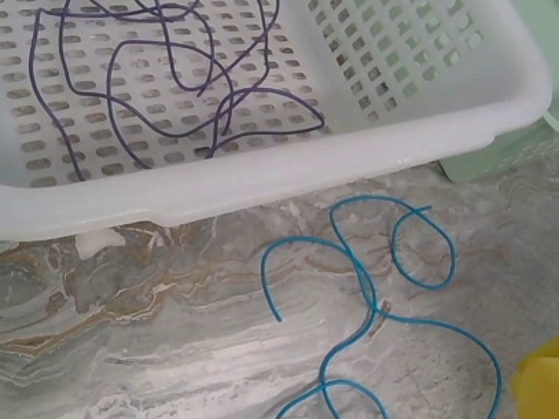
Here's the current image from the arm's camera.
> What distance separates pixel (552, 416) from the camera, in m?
0.089m.
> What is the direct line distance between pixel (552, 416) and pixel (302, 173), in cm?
9.6cm.
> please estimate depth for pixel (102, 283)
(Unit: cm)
23.1cm.
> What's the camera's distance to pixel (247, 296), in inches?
10.2in.
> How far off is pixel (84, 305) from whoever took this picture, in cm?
22.5cm.
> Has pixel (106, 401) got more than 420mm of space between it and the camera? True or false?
False.
